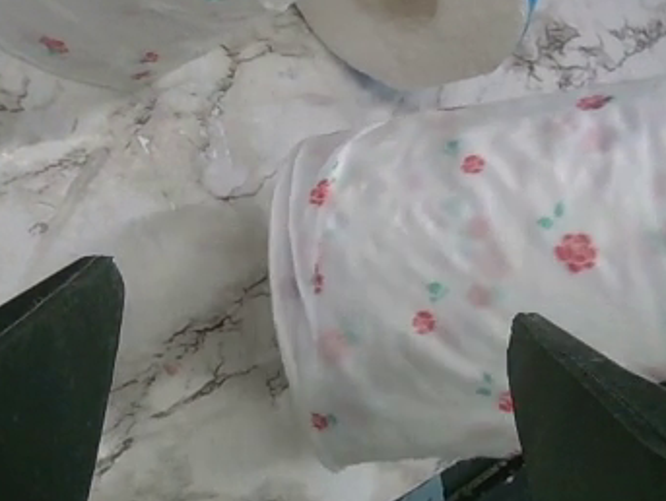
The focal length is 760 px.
Q1. If you measured straight from the surface at [4, 210] to the surface at [303, 121] with a ruler, what would you get?
a) 0.135 metres b) 0.245 metres c) 0.447 metres d) 0.074 metres
A1. a

Q2. What is the depth value of the surface at [350, 336]?
a) 0.199 metres b) 0.096 metres
A2. a

Q3. How much distance separates the camera from the surface at [649, 327]?
a) 0.177 metres b) 0.045 metres c) 0.089 metres d) 0.023 metres
A3. a

Q4. Tell me how far it is between the surface at [232, 360] and the surface at [430, 348].
a) 0.025 metres b) 0.123 metres c) 0.056 metres d) 0.271 metres
A4. b

Q5. Is it the case that the surface at [340, 220] is closer to the camera than the surface at [232, 360]?
a) Yes b) No
A5. a

Q6. What's the depth to the surface at [430, 348]?
a) 0.193 metres b) 0.105 metres c) 0.057 metres d) 0.355 metres
A6. a

Q7. Which has the larger distance to the camera, the surface at [4, 210] or the surface at [303, 121]?
a) the surface at [303, 121] b) the surface at [4, 210]
A7. a

